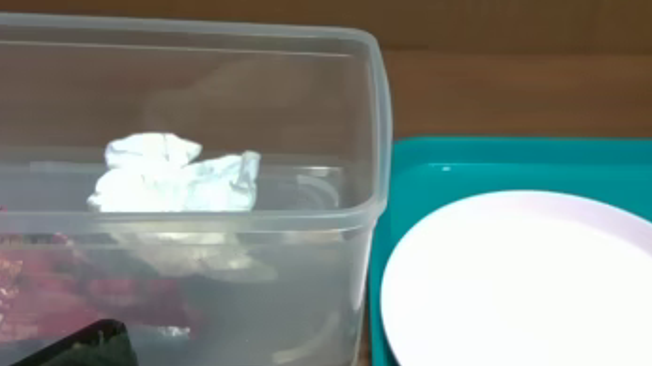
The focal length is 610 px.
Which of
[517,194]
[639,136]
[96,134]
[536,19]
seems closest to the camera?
[517,194]

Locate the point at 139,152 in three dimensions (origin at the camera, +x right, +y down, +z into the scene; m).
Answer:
(-0.102, -0.017, 0.362)

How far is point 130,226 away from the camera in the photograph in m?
0.224

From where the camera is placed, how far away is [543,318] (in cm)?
30.9

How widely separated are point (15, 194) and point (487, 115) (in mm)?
340

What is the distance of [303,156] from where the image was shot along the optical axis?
0.415m

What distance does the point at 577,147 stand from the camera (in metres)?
0.427

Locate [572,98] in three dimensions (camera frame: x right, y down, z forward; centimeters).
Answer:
(22.5, -7.7, 52.9)

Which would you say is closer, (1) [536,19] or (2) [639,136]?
(2) [639,136]

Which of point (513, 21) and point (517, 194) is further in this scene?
point (513, 21)

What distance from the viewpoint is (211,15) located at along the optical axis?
600 millimetres

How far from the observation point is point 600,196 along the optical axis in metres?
0.399

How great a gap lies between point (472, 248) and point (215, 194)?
5.70 inches

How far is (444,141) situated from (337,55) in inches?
4.39

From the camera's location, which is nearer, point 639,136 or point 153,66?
point 153,66

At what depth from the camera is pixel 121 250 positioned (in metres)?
0.233

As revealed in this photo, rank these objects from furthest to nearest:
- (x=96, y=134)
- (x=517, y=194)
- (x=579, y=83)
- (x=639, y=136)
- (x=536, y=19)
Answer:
(x=536, y=19) → (x=579, y=83) → (x=639, y=136) → (x=96, y=134) → (x=517, y=194)

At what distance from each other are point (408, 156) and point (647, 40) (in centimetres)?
36.6

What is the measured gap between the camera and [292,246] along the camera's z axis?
0.754 ft

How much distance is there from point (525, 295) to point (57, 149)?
1.004ft

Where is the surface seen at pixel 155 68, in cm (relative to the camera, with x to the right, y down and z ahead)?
(-10.1, -6.9, 38.4)

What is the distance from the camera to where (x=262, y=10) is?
0.595 m

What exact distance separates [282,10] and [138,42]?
0.804 ft
